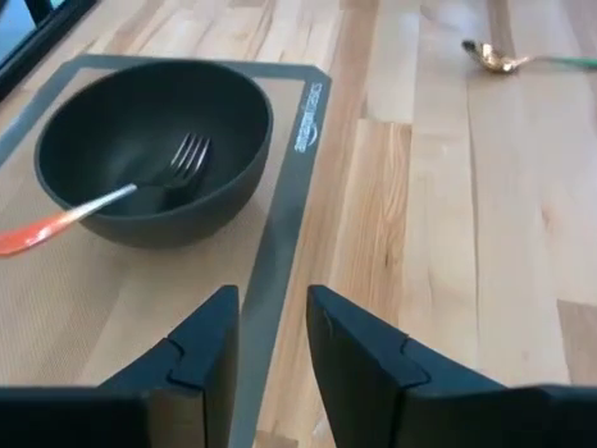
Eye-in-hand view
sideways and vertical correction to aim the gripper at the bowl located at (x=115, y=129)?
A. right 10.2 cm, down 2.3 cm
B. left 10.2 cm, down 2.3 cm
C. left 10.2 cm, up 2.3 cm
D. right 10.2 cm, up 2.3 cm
C

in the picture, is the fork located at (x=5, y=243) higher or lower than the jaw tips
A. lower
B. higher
B

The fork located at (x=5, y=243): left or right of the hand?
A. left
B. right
A

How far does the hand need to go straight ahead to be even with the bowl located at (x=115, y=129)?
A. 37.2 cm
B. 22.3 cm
B

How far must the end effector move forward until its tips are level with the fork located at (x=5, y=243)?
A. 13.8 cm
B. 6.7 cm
B

